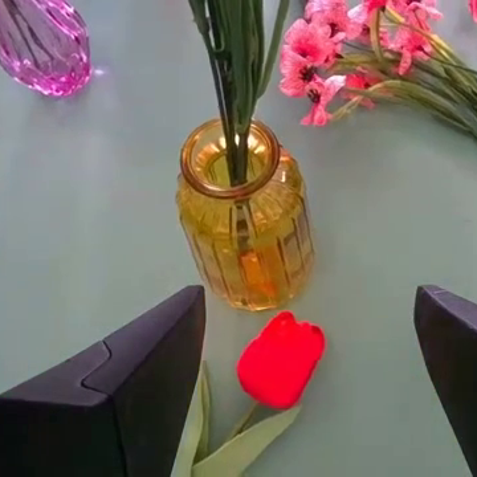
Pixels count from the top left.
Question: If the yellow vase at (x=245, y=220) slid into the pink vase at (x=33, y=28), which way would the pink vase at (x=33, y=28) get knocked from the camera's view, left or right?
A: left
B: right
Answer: A

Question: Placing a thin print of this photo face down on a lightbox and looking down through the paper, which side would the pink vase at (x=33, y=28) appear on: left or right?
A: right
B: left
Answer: A

